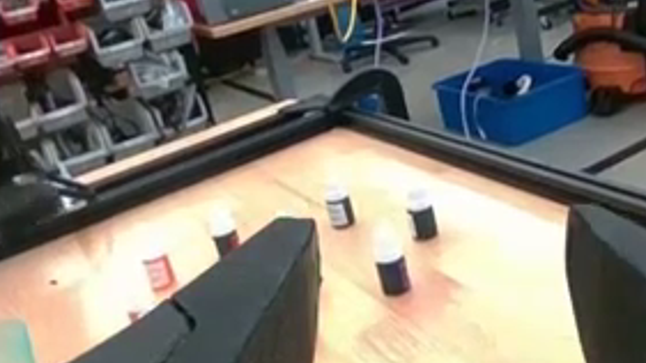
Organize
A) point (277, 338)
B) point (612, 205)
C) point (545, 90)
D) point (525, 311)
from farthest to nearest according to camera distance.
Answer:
1. point (545, 90)
2. point (612, 205)
3. point (525, 311)
4. point (277, 338)

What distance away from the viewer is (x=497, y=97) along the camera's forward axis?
2.903m

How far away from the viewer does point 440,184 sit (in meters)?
0.618

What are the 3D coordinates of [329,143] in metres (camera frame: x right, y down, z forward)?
(0.009, -0.041, 0.784)

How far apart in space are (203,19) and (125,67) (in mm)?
295

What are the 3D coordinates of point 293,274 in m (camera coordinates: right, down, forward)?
(-0.003, 0.010, 0.083)

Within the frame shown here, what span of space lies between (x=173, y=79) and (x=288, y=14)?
16.73 inches

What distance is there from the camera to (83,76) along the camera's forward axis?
241.3cm

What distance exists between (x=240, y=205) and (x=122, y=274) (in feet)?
0.399

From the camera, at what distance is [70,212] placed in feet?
2.415

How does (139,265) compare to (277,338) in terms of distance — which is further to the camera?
(139,265)

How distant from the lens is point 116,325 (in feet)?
1.802

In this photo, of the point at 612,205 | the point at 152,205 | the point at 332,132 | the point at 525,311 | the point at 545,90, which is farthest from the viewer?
the point at 545,90

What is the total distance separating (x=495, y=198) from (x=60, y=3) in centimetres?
206.7

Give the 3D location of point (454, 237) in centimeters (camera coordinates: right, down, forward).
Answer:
(9.4, 3.9, 52.9)

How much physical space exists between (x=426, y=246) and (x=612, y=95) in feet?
8.613

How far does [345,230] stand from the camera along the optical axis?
0.589 metres

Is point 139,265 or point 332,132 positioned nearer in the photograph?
point 139,265

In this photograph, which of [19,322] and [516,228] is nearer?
[19,322]

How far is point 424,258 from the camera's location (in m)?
0.514

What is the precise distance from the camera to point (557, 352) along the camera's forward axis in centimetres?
38.7

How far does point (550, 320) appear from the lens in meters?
0.415

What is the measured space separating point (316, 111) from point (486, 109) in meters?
2.088
